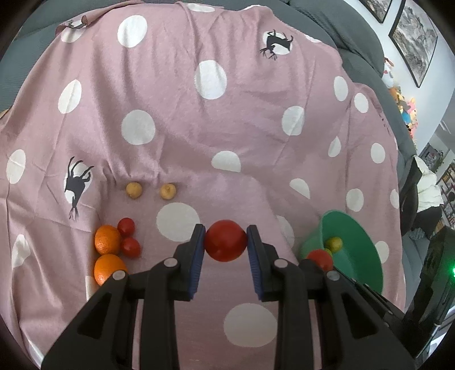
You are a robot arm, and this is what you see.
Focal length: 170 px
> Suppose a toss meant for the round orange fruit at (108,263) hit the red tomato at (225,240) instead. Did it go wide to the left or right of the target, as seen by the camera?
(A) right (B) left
(A)
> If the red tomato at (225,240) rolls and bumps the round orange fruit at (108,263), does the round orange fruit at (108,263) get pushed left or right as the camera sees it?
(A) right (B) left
(B)
